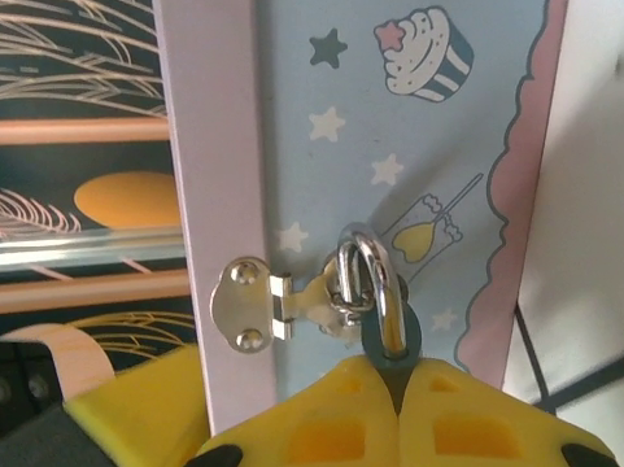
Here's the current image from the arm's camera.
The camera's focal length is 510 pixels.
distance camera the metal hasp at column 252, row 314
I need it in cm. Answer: 11.4
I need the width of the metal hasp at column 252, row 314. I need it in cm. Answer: 1.7
